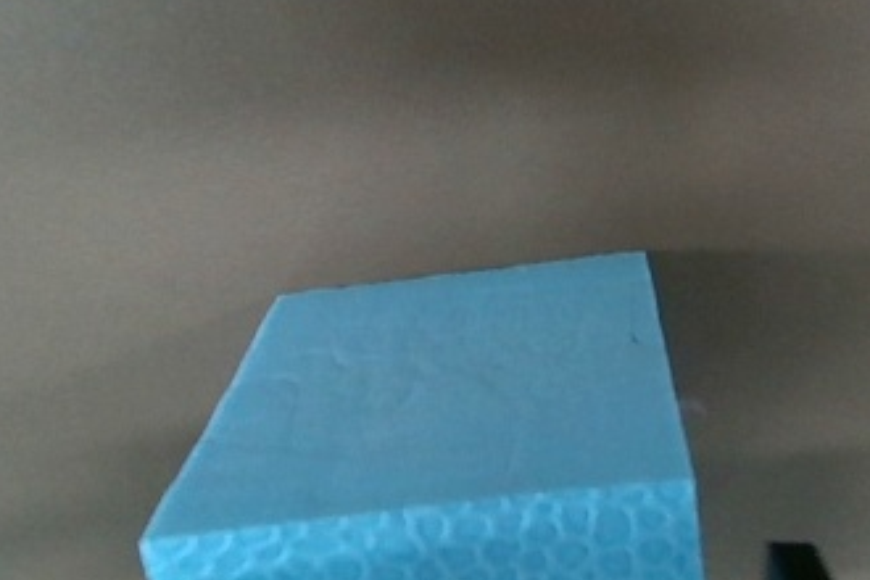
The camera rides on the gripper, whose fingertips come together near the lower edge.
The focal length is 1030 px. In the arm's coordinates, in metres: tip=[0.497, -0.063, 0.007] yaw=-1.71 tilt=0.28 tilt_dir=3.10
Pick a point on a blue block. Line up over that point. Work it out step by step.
Blue block: at (423, 552)
Where the gripper would land: (508, 487)
Gap right in the image ≈ -0.006 m
Gap up in the image ≈ 0.038 m (as if seen from straight overhead; perspective puts the point's pixel below the landing spot)
Image right, in the arm's axes = (cos(yaw), sin(yaw)) = (cos(-1.71), sin(-1.71)) = (-0.139, -0.990)
Image up, in the arm's axes = (-sin(yaw), cos(yaw)) = (0.990, -0.139)
Move = gap right × image right + gap up × image up = -0.006 × (-0.139, -0.990) + 0.038 × (0.990, -0.139) = (0.038, 0.001) m
Goal = tip + move = (0.497, -0.063) + (0.038, 0.001) = (0.535, -0.062) m
Distance to move = √(0.038² + 0.001²) = 0.038 m
Lined up to begin with (within 0.02 m)? 0.038 ≥ 0.02, so no
